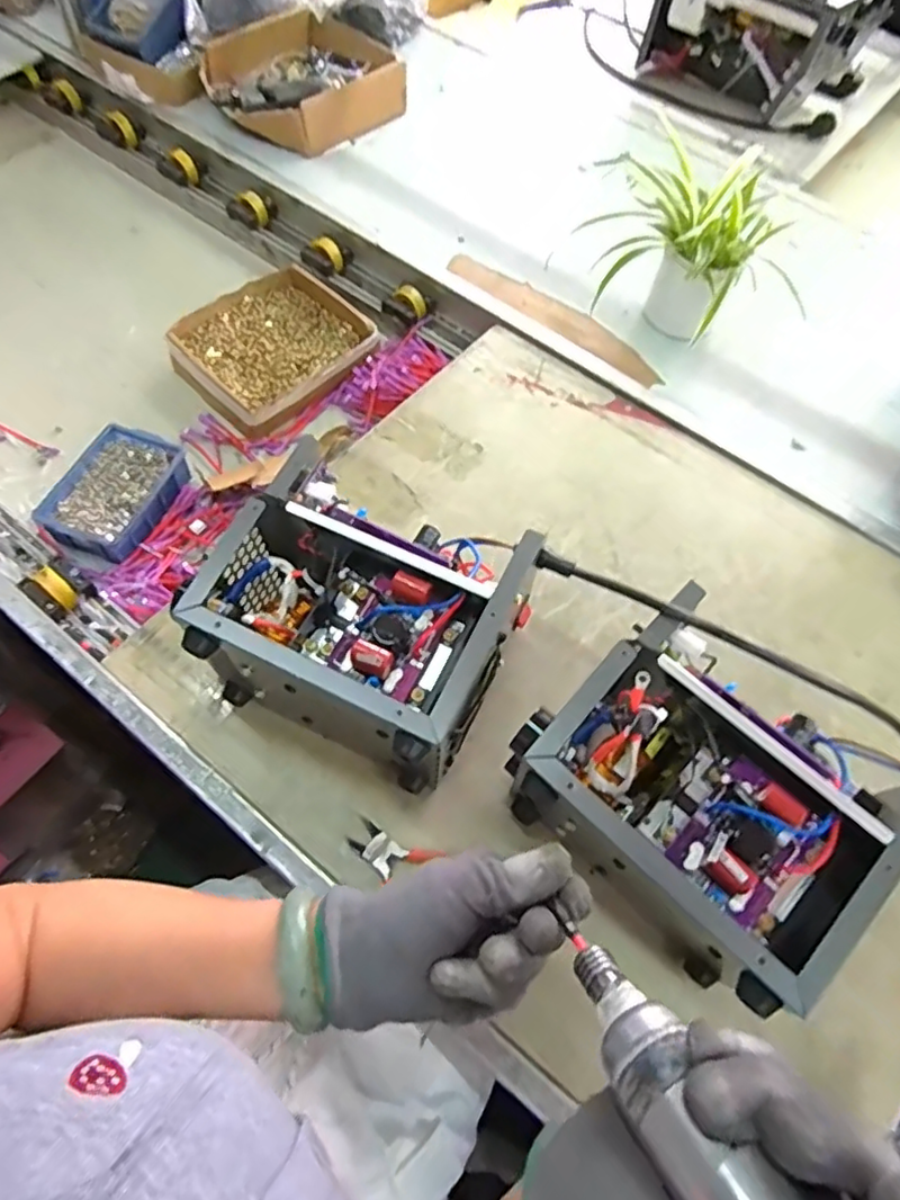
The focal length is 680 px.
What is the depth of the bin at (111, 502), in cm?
75.6
